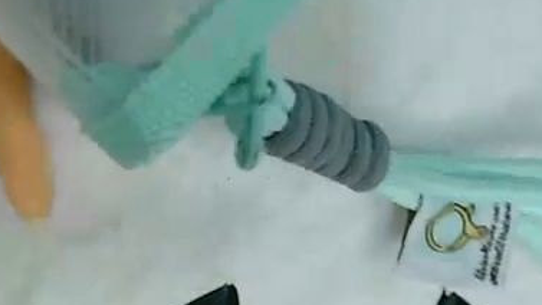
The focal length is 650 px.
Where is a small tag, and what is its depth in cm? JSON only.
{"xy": [457, 242], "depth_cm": 17.2}
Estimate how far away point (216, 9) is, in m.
0.10
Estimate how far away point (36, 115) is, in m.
0.15
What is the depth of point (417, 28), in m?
0.16
